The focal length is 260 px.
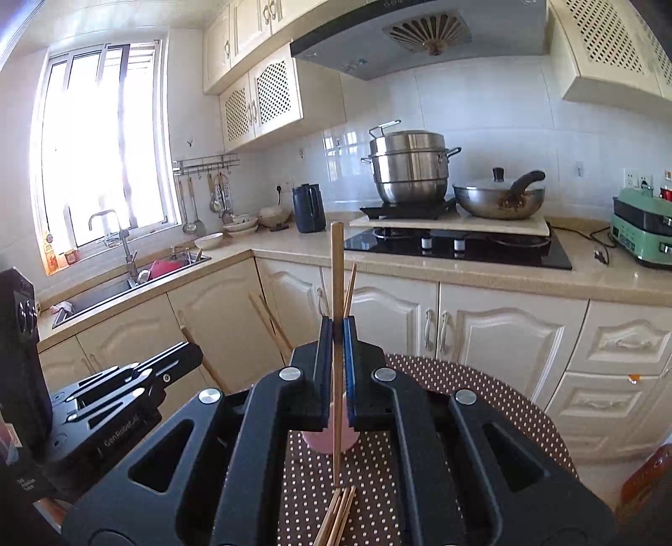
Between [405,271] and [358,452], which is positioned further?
[405,271]

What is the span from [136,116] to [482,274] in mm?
1885

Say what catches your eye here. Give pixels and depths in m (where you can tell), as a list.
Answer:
- sink (125,281): 1.006 m
- upright chopstick (337,269)
- cup (327,441): 0.268 m

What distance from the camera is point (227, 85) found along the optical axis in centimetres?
125.3

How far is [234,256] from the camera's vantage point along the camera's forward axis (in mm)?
1045

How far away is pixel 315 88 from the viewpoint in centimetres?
104.4

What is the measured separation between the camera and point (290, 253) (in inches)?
36.96

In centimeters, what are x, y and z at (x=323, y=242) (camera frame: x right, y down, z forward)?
(-5.7, -6.3, 101.5)

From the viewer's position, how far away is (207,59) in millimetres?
1156

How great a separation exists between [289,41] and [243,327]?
1383 millimetres

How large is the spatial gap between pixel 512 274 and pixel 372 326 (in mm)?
469

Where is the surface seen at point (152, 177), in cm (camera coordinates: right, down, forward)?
(-112.3, -48.9, 122.0)

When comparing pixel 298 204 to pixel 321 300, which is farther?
pixel 298 204

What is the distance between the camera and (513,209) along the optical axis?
578 millimetres

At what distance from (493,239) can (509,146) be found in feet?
1.486

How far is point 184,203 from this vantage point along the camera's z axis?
4.377 feet

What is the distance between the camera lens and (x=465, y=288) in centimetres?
57.8

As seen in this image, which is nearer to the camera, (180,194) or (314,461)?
(314,461)
